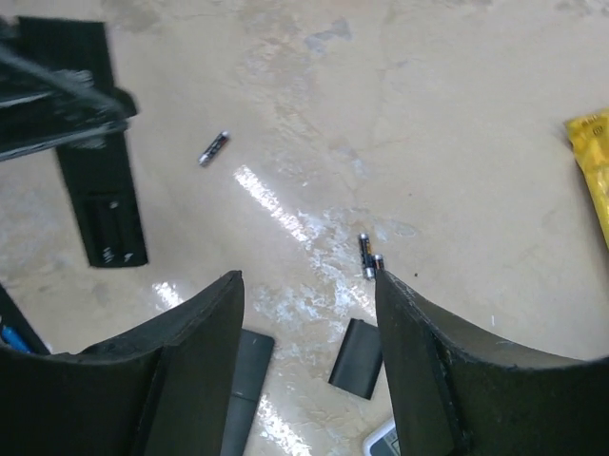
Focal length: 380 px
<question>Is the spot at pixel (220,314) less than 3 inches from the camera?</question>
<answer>No.</answer>
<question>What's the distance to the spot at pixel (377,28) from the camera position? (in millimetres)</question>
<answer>424 millimetres.</answer>
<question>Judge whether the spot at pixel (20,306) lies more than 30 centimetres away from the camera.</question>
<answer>Yes.</answer>
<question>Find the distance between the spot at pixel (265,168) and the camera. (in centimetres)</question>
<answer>39 centimetres.</answer>
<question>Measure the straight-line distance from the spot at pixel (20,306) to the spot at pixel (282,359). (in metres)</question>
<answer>0.27 metres.</answer>
